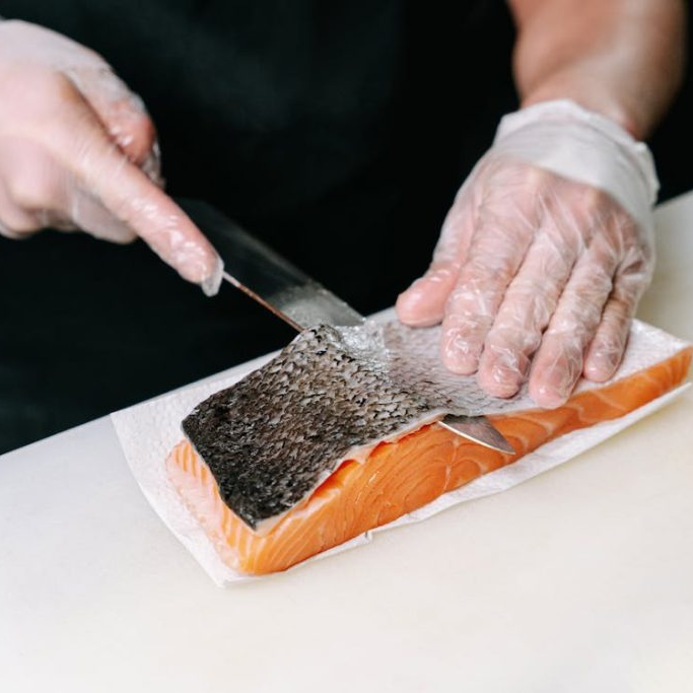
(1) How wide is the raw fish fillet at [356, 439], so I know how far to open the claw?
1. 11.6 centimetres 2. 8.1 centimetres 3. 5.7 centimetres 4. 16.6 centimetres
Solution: 2. 8.1 centimetres
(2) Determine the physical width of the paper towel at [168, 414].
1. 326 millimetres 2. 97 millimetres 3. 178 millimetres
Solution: 2. 97 millimetres
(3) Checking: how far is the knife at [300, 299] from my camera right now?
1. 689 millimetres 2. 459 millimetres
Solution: 1. 689 millimetres
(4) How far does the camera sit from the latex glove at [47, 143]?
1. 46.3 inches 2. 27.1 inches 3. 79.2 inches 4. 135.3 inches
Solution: 2. 27.1 inches
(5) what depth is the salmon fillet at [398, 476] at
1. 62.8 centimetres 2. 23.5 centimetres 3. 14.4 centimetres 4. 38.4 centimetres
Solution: 1. 62.8 centimetres
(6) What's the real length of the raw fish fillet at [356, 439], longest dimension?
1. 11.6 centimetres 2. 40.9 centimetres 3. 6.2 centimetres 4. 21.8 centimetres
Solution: 4. 21.8 centimetres
